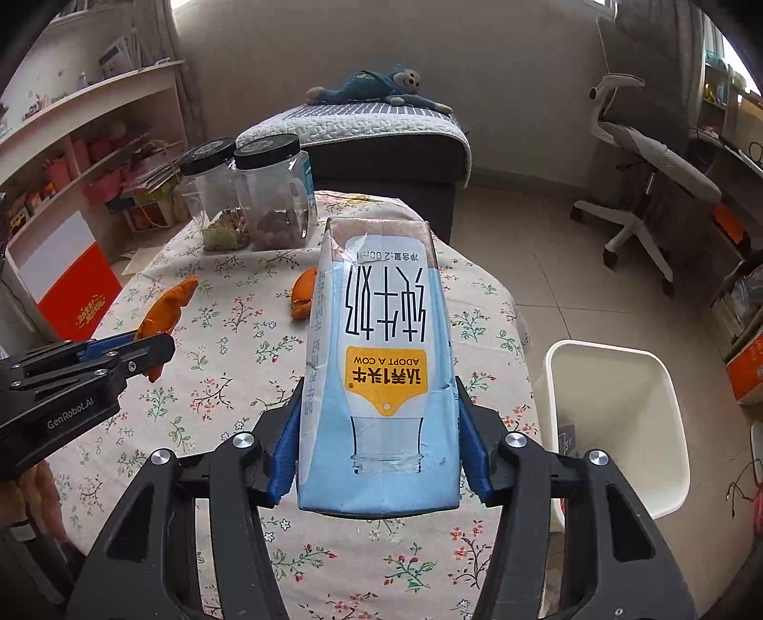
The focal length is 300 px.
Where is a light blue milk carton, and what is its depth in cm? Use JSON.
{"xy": [381, 362], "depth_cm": 9.4}
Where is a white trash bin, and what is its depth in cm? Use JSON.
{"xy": [615, 420], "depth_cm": 32.7}
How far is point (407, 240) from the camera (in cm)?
12.1
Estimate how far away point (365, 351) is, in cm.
9.5
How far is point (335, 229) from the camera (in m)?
0.12
